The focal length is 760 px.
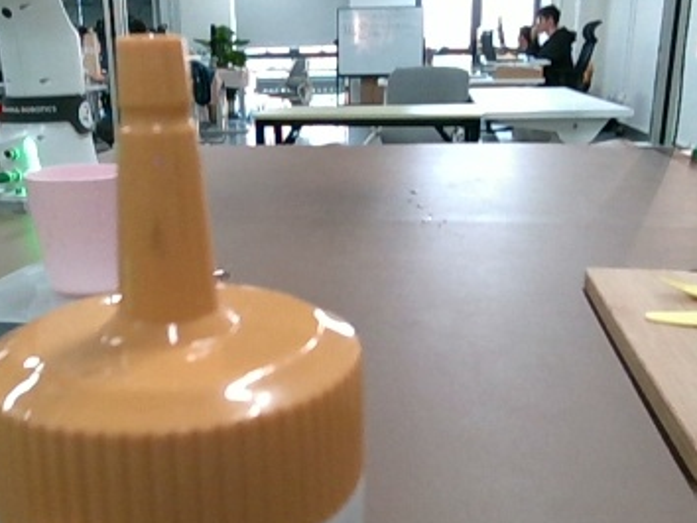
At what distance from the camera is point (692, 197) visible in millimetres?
1079

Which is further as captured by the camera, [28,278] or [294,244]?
[294,244]

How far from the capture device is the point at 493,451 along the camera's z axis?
1.293 ft

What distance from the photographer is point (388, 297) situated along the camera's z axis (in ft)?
2.109

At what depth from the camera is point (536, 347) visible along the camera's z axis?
1.766 feet

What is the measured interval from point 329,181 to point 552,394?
81.3cm

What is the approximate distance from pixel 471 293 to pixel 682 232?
0.352m

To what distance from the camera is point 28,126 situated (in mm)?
1036

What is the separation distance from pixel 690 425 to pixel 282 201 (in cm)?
74.3

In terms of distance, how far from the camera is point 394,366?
50.1 cm

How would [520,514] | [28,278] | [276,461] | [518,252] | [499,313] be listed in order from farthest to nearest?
[518,252]
[499,313]
[28,278]
[520,514]
[276,461]

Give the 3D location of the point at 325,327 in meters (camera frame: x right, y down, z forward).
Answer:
(-0.003, 0.009, 0.103)

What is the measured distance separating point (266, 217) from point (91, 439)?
2.908ft

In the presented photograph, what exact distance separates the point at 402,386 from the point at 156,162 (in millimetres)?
390

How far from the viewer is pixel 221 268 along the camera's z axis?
2.399 ft

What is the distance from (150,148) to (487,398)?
1.276 ft

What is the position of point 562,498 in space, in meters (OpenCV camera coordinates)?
(0.098, 0.109, 0.352)

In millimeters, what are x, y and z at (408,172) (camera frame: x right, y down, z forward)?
(101, -152, 1325)

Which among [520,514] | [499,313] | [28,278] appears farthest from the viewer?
[499,313]

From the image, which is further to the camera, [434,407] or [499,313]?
[499,313]

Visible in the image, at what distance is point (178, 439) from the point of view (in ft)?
0.260

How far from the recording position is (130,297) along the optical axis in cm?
9.7
